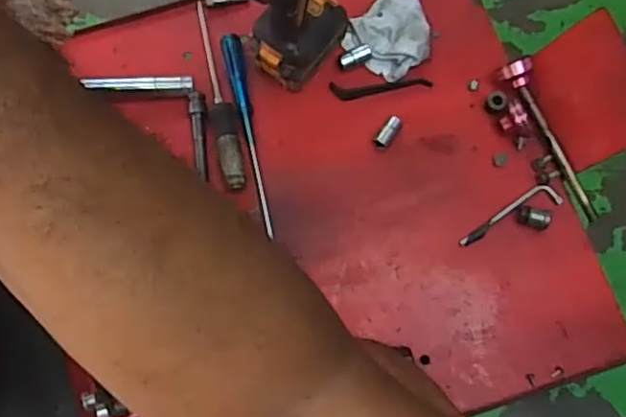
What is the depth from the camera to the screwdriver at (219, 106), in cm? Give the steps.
Edge pixels: (199, 0), (238, 192)
True size across the view ≈ 23.9 cm
Size in pixels = √((238 - 199)² + (192 - 0)²) = 196 px
Focal length ≈ 610 px
Depth = focal length × true size / size in pixels = 610 × 23.9 / 196 = 74.4 cm
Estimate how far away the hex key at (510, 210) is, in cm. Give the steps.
Edge pixels: (458, 243), (561, 196)
True size across the view ≈ 13.3 cm
Size in pixels = √((561 - 458)² + (243 - 196)²) = 113 px
Depth = focal length × true size / size in pixels = 610 × 13.3 / 113 = 71.8 cm
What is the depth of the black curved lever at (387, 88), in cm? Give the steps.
Edge pixels: (329, 90), (433, 85)
True size across the view ≈ 12.9 cm
Size in pixels = √((433 - 329)² + (90 - 85)²) = 104 px
Depth = focal length × true size / size in pixels = 610 × 12.9 / 104 = 75.7 cm
